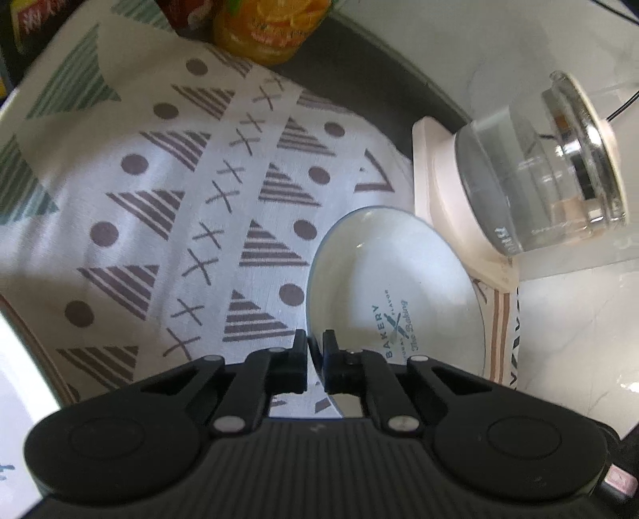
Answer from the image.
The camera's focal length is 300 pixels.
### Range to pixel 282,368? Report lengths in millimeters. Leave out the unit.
101

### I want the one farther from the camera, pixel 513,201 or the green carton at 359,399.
not in the image

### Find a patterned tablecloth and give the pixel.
159,191

